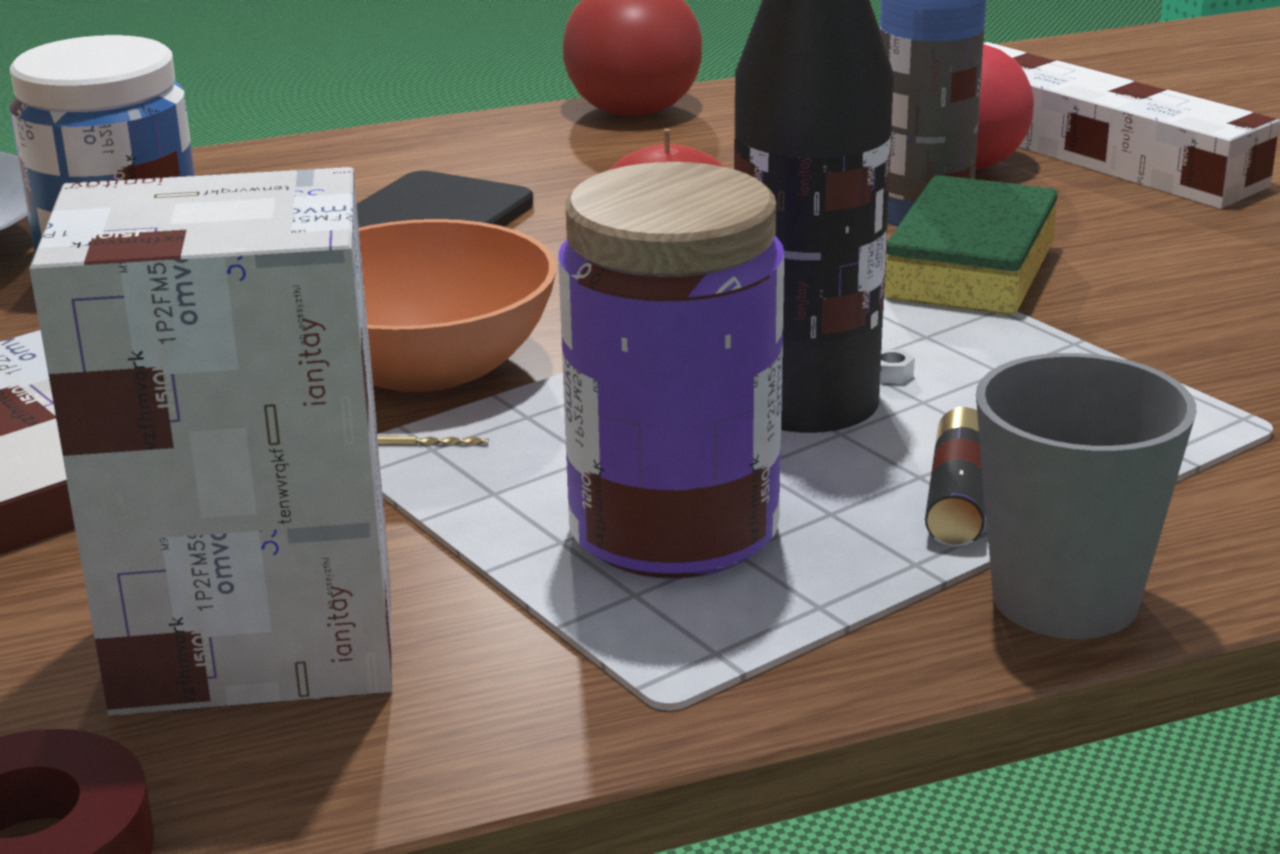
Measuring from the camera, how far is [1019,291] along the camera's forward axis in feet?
2.85

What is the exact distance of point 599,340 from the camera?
0.64 meters

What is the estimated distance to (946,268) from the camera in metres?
0.87

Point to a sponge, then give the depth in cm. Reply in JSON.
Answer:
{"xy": [971, 244], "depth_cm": 87.4}

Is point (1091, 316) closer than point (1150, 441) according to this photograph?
No

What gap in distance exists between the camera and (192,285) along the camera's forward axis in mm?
555

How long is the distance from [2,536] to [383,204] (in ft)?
1.11

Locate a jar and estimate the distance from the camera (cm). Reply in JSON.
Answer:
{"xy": [672, 367], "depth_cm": 63.6}

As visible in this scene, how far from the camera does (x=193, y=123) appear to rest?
3922 mm

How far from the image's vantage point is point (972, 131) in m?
0.96

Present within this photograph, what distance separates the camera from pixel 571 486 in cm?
68.6

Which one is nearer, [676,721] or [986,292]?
[676,721]

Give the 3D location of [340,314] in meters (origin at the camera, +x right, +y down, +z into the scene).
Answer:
(-0.087, -0.033, 0.565)

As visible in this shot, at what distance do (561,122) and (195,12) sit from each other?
375.5 cm

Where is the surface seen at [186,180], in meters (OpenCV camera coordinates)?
(-0.141, -0.077, 0.606)

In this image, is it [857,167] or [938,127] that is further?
[938,127]

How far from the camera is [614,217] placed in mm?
633

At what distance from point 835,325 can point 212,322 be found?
277mm

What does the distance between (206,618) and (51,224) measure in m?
0.13
